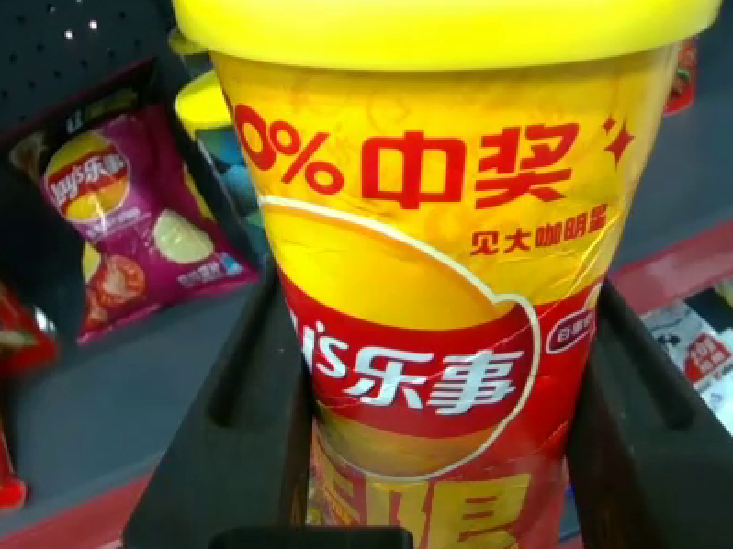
d(the point at [340, 379], the like yellow-lidded held can at [451, 298]): 23 millimeters.
distance between the point at [491, 245] and the point at [478, 531]: 56 millimeters.
camera depth of the point at [548, 156]: 61 millimeters.
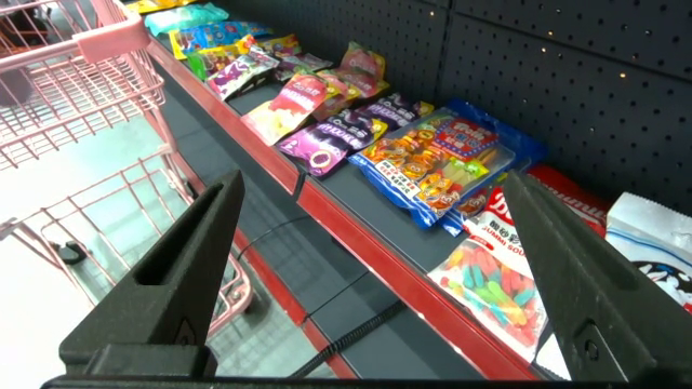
d(the shelf at [368, 251], the point at [606, 178]): 348 millimeters.
distance between the point at [262, 258] and the point at [526, 142]: 684 millimeters.
camera depth of the point at [173, 188]: 1228 millimeters.
